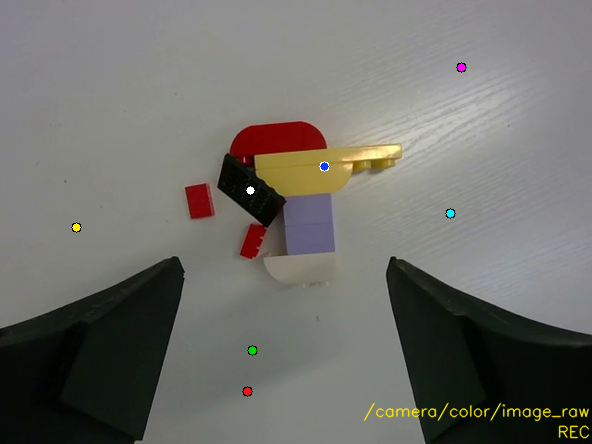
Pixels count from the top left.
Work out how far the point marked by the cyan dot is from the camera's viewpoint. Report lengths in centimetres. It's roughly 26.5 cm from the lens.
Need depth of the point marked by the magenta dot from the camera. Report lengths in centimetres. It's roughly 25.9 cm from the lens.
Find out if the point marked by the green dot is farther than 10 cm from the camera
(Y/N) Y
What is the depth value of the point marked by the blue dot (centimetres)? It's 23.5 cm away.
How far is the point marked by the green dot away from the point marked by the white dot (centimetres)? About 12.2 cm, straight-line.
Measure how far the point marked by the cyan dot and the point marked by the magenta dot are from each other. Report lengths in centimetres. Around 10.5 cm, point to point.
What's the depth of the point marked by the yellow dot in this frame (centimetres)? The point marked by the yellow dot sits about 27.0 cm away.
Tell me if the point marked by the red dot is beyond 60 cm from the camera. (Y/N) N
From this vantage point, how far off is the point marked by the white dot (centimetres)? 24.2 cm.
